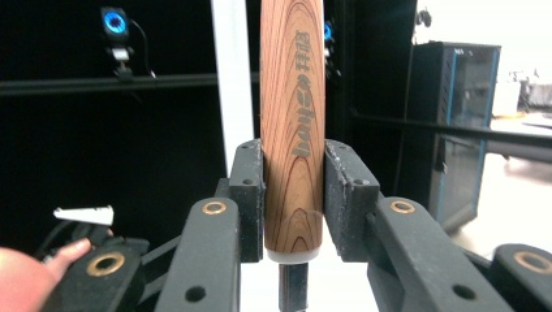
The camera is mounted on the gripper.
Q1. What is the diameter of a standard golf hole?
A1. 4.25 inches (about 108 mm)

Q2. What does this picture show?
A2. A dark two-jawed gripper holds an upright wood-grain handle with lettering on it, with black panels, blue ring lights and a glass-fronted cabinet behind.

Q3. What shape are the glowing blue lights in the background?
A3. Ring-shaped

Q4. Would you say the upright wooden handle located at (292,117) is behind the spot at (499,116), depth-wise, from the camera's view? (yes/no)
A4. no

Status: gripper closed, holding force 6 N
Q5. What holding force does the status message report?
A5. 6 N

